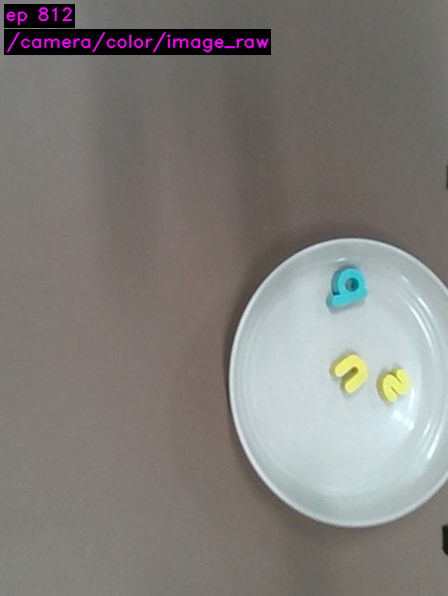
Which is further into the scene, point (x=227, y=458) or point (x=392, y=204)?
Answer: Point (x=392, y=204).
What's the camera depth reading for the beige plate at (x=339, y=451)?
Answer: About 15.5 inches.
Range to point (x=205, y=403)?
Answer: About 14.7 inches.
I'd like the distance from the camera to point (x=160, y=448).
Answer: About 14.2 inches.
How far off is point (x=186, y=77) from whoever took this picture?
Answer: About 15.6 inches.
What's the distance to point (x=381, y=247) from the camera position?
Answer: About 15.9 inches.
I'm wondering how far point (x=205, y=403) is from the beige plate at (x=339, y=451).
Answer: About 4.1 inches.
